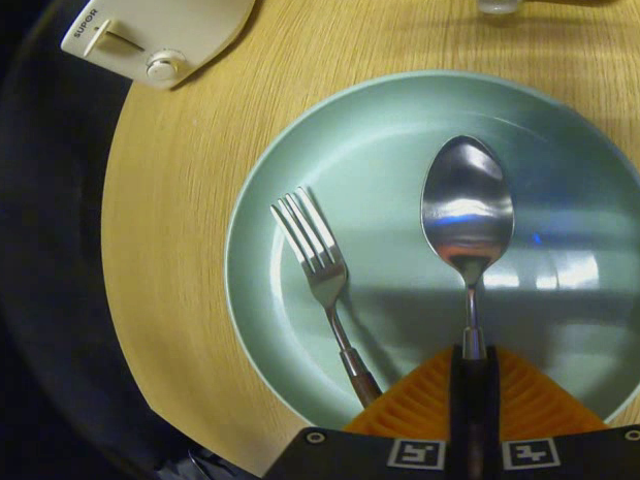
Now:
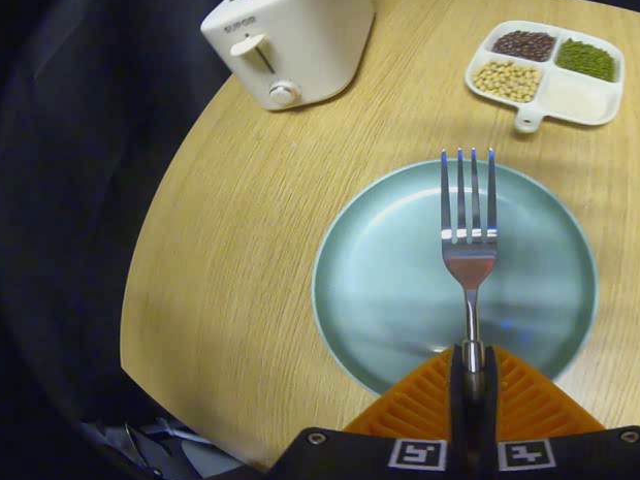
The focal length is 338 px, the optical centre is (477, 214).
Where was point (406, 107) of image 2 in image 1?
[319, 27]
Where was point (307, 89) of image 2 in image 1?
[191, 51]
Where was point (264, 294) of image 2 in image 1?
[210, 327]
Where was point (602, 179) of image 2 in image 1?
[639, 72]
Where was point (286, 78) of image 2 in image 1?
[160, 50]
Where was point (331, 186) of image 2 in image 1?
[239, 163]
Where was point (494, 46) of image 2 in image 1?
out of view
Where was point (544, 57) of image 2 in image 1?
out of view
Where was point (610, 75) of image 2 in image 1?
out of view
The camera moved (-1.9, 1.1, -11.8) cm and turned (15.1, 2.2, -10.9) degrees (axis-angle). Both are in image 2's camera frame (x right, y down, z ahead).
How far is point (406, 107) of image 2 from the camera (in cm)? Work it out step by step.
Same point in image 1: (319, 27)
Lens distortion: too large to triangulate
Estimated depth ≈ 33.8 cm
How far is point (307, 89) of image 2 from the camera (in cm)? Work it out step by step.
Same point in image 1: (191, 51)
Lens distortion: too large to triangulate
Estimated depth ≈ 30.4 cm
